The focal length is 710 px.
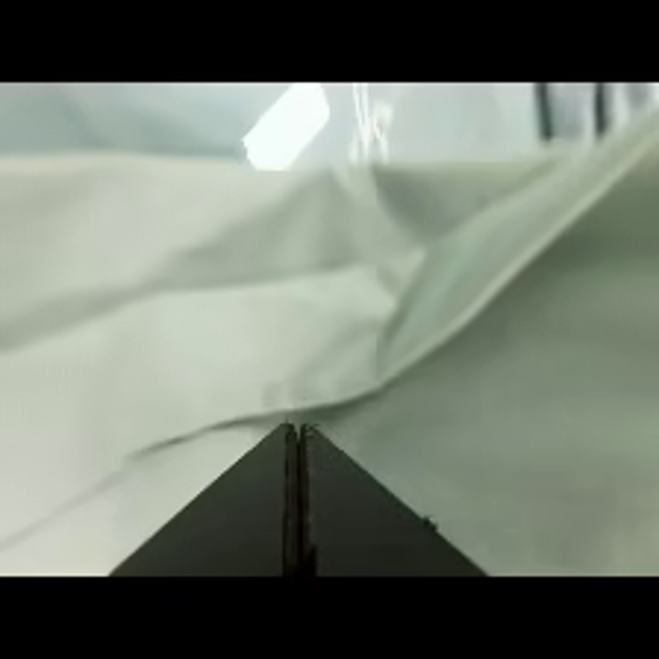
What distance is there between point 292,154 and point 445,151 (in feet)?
0.326

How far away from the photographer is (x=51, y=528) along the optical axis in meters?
0.219

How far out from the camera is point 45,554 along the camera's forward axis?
0.718ft

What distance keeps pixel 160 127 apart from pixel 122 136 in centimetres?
1.3

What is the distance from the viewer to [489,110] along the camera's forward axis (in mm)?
333

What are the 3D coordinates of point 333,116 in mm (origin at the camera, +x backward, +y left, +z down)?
(-253, -10, -81)

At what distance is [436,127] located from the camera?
0.998ft

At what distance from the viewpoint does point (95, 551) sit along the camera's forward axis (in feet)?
0.755

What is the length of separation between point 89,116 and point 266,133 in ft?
0.214

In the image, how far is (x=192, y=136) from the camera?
0.687 ft

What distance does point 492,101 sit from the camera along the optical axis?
0.333 m

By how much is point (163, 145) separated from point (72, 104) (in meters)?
0.031

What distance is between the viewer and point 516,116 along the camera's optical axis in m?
0.354

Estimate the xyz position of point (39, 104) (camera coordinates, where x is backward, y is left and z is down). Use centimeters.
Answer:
(-17.2, 6.5, -5.8)

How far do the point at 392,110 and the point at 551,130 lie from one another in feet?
0.481

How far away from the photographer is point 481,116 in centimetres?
32.8

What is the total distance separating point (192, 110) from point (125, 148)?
24 millimetres

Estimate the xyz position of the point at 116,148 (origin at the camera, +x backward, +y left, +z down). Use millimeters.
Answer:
(-194, 52, -53)
